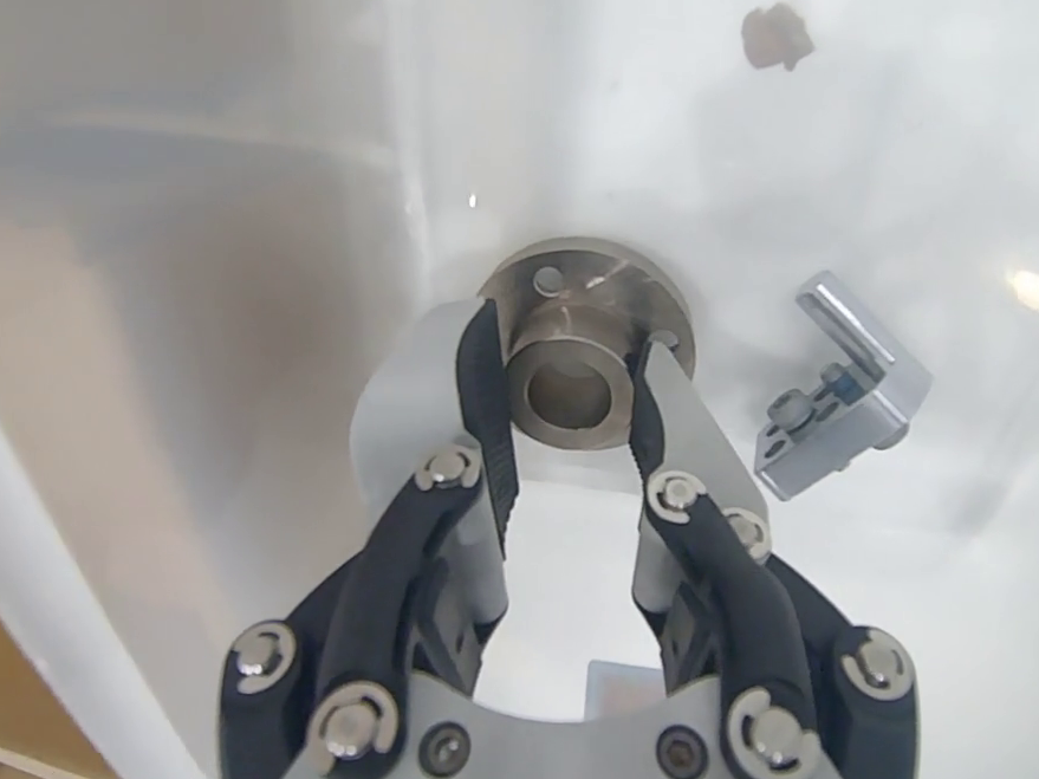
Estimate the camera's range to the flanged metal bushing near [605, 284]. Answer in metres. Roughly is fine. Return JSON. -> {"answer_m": 0.13}
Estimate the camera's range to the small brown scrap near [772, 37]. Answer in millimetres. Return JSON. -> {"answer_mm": 105}
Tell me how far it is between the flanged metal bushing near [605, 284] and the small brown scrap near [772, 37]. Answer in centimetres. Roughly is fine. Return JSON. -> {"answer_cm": 6}
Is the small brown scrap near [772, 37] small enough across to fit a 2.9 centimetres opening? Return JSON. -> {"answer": true}
